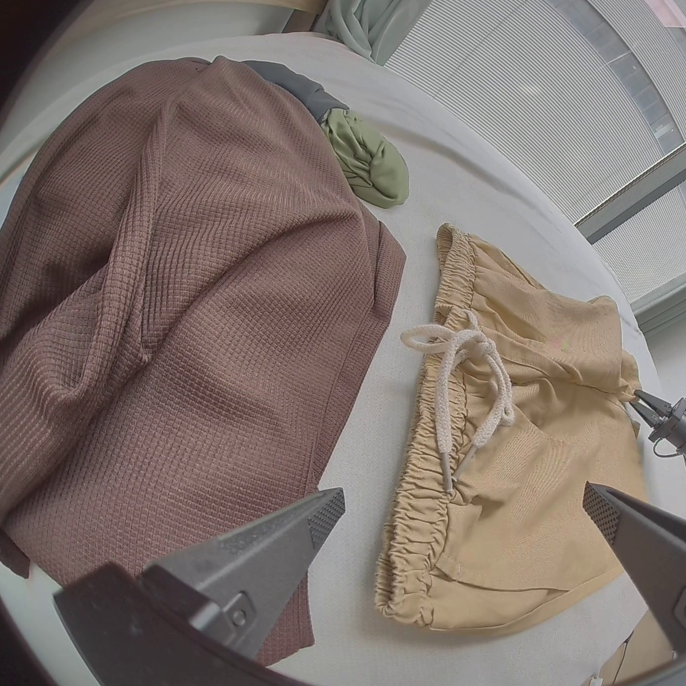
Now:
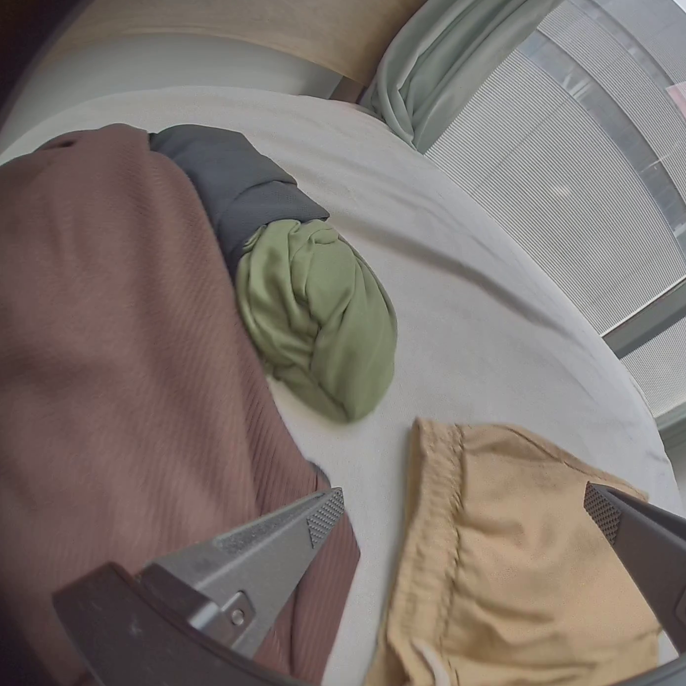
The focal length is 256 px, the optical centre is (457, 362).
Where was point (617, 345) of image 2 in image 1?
[590, 231]
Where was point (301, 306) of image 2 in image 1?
[361, 147]
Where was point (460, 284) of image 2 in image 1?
[438, 157]
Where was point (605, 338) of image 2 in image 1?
[577, 226]
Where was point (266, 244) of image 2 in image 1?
[334, 119]
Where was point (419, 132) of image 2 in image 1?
[377, 47]
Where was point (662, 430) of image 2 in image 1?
[637, 315]
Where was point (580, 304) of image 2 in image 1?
[551, 192]
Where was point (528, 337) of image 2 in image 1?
[495, 197]
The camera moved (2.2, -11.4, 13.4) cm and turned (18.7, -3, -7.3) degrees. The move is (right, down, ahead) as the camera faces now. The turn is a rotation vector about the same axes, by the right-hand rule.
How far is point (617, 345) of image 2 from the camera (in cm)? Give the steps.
Same point in image 1: (590, 231)
Lens distortion: too large to triangulate
Depth by eye ≈ 121.4 cm
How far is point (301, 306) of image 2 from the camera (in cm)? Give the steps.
Same point in image 1: (361, 147)
Lens distortion: too large to triangulate
Depth by eye ≈ 11.8 cm
